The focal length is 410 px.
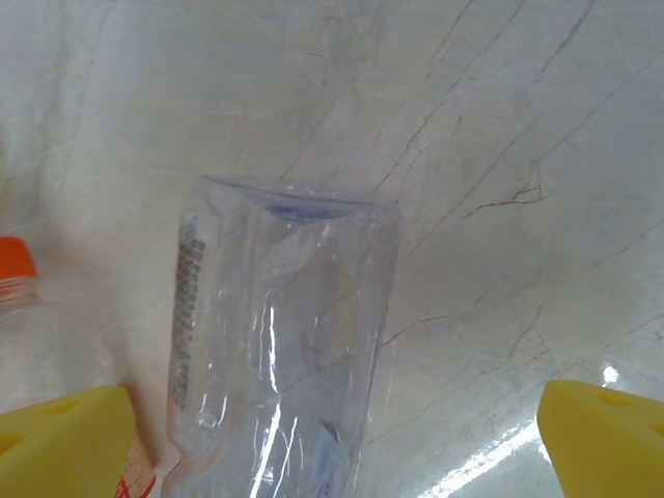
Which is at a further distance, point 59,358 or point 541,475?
point 59,358

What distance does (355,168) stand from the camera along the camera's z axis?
0.415 ft

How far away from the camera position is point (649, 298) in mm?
107

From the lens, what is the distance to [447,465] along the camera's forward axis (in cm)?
13.2

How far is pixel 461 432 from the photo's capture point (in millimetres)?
129

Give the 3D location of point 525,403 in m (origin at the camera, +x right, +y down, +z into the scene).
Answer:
(0.059, 0.046, 0.121)

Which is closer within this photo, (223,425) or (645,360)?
(645,360)

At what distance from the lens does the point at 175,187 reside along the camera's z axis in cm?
14.9

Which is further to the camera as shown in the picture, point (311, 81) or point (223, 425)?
point (223, 425)

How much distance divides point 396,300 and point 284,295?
0.039m

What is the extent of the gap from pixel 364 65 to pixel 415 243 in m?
0.055

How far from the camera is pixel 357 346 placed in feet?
0.444

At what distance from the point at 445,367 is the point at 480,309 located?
0.072ft

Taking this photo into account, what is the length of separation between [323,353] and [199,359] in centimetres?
5.2

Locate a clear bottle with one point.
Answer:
(280, 343)

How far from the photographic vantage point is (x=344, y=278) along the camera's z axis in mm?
133

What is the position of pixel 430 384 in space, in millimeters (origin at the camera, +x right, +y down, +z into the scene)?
(33, 43, 129)

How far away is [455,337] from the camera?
12.5 centimetres
